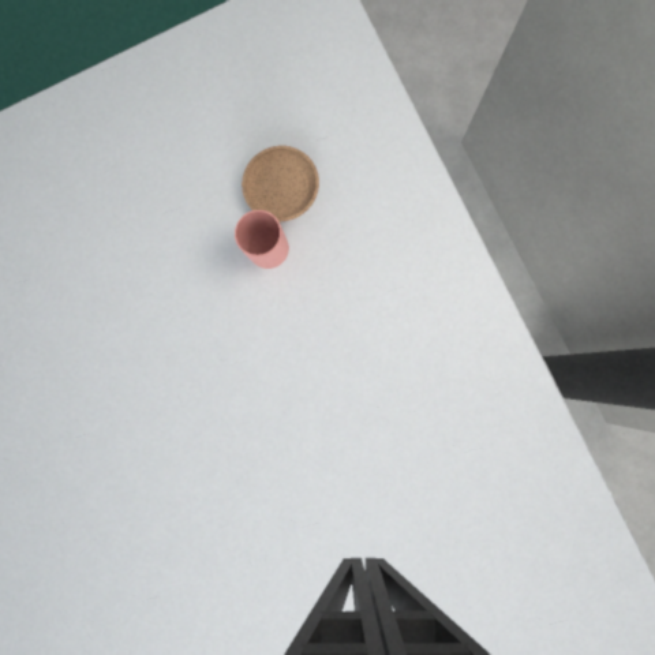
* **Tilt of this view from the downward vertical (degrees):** 6
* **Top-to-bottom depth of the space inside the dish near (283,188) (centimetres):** 1
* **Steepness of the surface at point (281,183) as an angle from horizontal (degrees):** 0
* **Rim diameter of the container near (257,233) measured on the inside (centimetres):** 4
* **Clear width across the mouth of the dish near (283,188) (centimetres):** 7
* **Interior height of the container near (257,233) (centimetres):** 5
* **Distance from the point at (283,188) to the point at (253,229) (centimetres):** 5
